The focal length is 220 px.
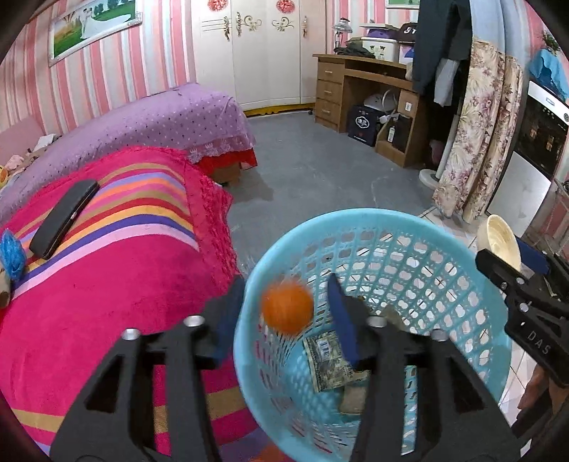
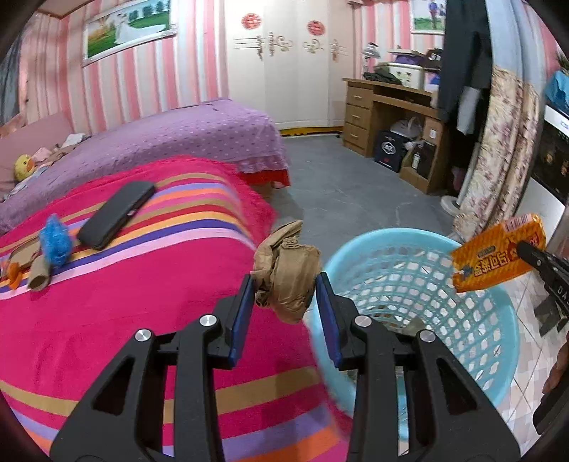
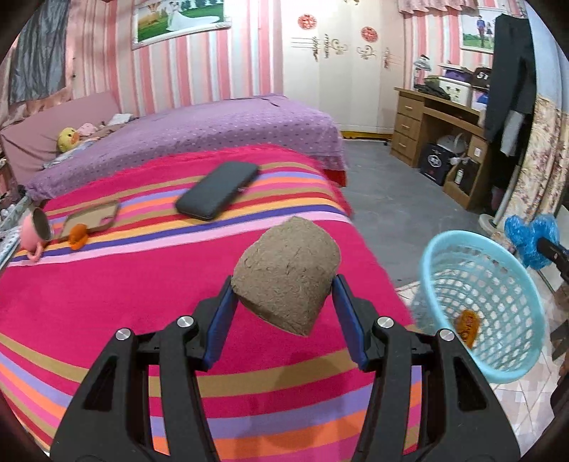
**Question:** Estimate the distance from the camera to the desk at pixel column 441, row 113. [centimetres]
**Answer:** 125.8

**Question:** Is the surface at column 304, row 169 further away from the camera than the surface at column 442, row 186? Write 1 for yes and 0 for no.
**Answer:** 0

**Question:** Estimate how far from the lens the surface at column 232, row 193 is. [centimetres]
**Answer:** 31.8

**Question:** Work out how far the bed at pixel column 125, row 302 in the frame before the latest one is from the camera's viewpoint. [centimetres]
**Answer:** 16.1

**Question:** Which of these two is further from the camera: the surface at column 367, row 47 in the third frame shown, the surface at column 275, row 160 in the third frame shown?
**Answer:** surface at column 367, row 47 in the third frame shown

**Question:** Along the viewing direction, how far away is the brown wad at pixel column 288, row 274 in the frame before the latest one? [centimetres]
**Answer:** 10.9

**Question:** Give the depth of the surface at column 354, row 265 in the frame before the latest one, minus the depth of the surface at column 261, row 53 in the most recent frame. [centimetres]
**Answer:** -191.6

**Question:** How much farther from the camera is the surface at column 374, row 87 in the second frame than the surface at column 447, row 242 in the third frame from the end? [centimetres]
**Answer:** 130.8

